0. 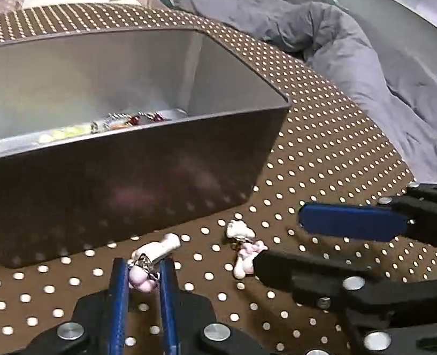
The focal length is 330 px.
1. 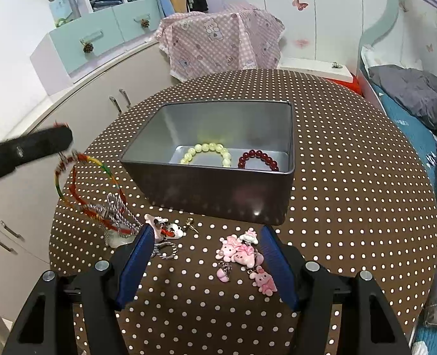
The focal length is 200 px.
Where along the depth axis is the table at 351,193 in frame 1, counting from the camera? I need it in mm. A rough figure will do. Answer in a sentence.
It's roughly 168 mm from the lens.

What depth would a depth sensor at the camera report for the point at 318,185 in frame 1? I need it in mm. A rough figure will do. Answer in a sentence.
Its depth is about 182 mm.

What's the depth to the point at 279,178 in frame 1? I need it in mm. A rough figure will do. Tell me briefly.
Looks like 119 mm.

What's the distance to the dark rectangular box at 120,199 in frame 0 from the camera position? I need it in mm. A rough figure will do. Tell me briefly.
Maybe 128 mm.

